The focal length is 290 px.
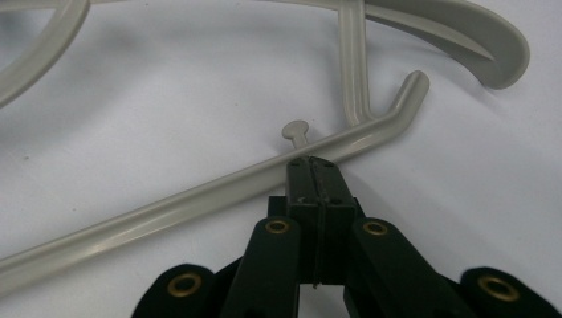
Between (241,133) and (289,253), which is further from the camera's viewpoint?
(241,133)

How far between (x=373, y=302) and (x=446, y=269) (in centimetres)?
11.4

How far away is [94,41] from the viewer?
0.192 meters

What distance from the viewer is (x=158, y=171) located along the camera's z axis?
167 millimetres

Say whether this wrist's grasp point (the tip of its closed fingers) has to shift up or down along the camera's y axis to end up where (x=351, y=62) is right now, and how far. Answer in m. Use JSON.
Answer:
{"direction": "up", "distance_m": 0.066}

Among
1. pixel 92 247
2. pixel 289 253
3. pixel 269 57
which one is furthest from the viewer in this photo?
pixel 269 57

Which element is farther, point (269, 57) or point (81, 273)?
point (269, 57)

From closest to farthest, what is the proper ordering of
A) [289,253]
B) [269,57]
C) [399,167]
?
1. [289,253]
2. [399,167]
3. [269,57]

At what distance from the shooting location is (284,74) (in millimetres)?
190

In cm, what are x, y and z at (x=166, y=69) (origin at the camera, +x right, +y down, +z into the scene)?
(-7.4, -5.9, 18.8)

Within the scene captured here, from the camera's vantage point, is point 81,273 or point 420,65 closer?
point 81,273

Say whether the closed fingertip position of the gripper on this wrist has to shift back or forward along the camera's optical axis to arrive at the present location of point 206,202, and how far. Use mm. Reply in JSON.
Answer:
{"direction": "forward", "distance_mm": 22}

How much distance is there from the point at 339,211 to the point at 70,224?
15.2 centimetres

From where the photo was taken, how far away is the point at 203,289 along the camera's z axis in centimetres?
5.7

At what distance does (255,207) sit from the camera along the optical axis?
0.510 ft

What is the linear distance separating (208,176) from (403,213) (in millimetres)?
114

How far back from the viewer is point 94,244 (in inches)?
4.87

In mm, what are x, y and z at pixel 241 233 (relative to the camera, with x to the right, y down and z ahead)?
(-19, 38, 148)

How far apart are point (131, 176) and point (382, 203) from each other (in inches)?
5.72

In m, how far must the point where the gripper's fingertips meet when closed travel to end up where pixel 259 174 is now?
0.032

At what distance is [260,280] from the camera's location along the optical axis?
0.184ft

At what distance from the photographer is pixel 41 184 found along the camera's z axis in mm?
163

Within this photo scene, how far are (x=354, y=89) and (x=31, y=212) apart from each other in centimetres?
19.7

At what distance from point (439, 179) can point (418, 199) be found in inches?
0.76

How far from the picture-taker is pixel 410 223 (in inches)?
6.36

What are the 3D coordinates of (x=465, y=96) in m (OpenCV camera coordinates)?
(0.124, -0.043, 0.190)

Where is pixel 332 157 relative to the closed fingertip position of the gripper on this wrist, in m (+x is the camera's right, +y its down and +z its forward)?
(0.020, -0.010, 0.048)
